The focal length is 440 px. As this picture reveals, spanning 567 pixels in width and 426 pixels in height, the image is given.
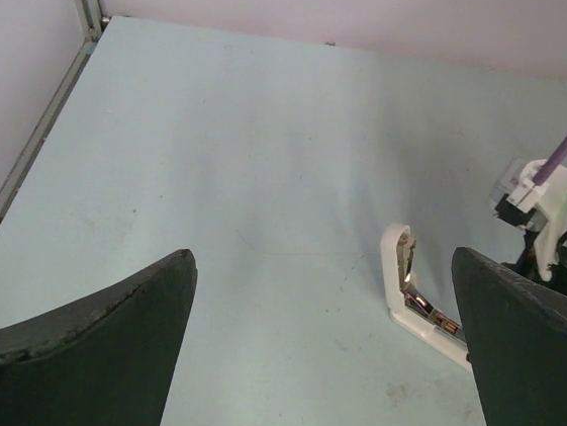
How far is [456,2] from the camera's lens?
0.636 metres

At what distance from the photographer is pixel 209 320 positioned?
0.416 m

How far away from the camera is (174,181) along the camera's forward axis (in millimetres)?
507

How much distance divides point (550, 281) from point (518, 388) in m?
0.232

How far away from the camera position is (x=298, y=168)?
536mm

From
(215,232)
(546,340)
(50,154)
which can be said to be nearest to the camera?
(546,340)

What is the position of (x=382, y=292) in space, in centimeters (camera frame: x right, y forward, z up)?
(10.4, 44.6, -8.3)

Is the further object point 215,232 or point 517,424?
point 215,232

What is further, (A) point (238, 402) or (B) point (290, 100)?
(B) point (290, 100)

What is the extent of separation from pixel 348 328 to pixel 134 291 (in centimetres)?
34.1

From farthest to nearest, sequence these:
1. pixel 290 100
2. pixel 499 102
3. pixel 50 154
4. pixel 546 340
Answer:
pixel 499 102 → pixel 290 100 → pixel 50 154 → pixel 546 340

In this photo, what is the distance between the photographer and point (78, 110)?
55.9 centimetres

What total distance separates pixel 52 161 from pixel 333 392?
390mm

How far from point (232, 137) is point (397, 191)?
0.218 meters

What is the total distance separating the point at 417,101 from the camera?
0.636 meters

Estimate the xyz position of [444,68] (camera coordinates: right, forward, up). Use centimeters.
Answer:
(26.8, 69.3, 24.1)

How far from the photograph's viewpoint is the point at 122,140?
0.537 meters

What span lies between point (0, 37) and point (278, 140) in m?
0.326

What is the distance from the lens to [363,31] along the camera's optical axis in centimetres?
68.6

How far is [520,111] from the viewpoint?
64.6 cm

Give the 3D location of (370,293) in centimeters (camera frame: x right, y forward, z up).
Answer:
(9.1, 44.3, -8.3)

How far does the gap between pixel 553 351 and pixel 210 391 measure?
0.345 metres

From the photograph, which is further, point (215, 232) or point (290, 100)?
point (290, 100)
